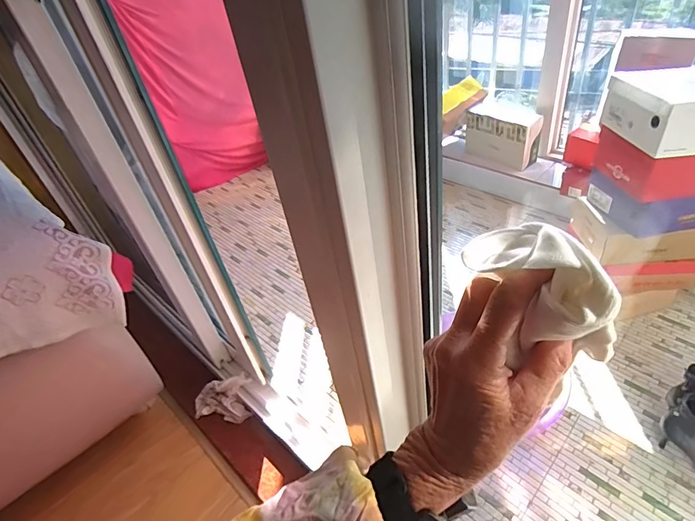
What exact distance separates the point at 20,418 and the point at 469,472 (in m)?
1.021

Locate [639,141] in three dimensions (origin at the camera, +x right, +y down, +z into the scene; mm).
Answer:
(699, -285, 906)

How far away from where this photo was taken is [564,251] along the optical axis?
0.628ft

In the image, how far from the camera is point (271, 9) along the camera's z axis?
0.723 feet

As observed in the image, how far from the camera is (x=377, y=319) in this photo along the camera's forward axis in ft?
1.178

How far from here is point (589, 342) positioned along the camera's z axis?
0.752 ft

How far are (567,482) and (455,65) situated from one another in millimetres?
1969

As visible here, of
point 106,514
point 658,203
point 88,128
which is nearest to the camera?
point 88,128

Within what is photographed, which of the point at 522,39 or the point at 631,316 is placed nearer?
the point at 631,316

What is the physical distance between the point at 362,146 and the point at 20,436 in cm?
105.2

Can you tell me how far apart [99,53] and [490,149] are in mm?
1655

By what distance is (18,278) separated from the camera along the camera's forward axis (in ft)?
2.561

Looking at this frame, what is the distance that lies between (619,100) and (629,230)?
1.123 ft

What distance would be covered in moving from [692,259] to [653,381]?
36.7cm

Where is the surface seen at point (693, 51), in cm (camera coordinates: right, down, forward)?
(125.9, -76.3, 135.6)

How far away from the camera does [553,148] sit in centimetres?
189.8

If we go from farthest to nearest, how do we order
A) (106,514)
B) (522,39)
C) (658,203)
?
(522,39)
(106,514)
(658,203)

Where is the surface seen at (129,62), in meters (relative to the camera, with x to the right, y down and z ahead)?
(-0.330, -0.304, 0.671)

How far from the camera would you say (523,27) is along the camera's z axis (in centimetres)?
180.9

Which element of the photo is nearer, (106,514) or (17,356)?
(17,356)

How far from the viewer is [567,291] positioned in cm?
20.1

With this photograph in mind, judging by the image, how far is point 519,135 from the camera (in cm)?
174.3

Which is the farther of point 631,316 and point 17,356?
point 631,316
